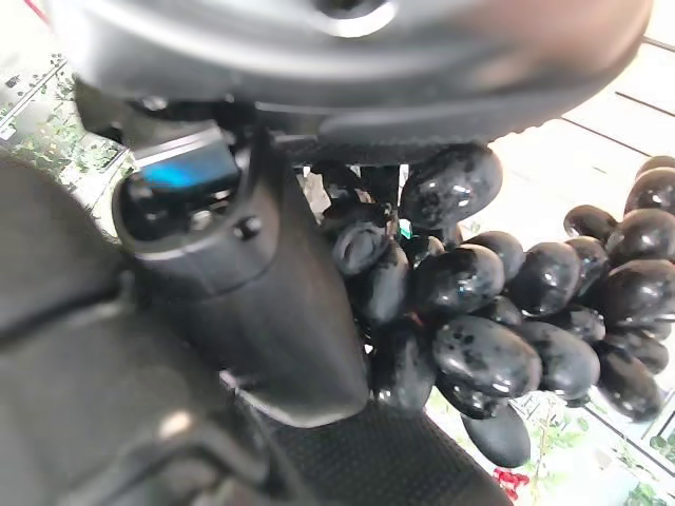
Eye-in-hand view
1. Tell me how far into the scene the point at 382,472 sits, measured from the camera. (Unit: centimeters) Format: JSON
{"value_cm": 11.5}
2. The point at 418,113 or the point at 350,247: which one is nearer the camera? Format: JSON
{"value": "point at 418,113"}
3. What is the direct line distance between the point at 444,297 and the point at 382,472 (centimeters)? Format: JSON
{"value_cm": 7.5}
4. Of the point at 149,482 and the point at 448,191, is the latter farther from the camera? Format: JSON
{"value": true}
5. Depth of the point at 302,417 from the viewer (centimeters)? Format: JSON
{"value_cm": 8.1}
